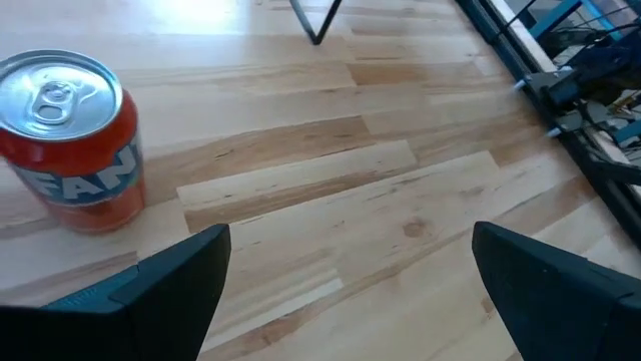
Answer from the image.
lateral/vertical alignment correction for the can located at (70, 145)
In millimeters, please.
Approximately 129 mm left and 21 mm up.
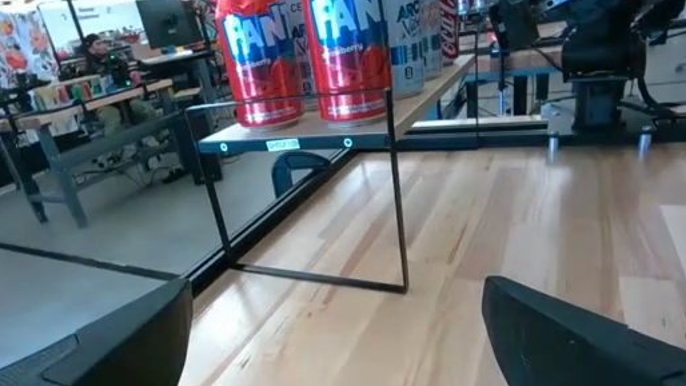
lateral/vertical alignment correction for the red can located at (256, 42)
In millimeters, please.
Approximately 48 mm left and 77 mm up.
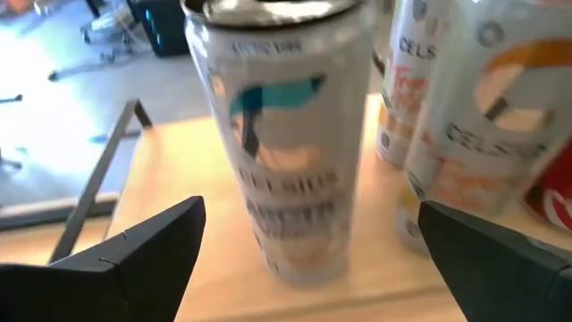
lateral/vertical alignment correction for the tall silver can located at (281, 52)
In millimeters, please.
Approximately 13 mm left and 55 mm up.
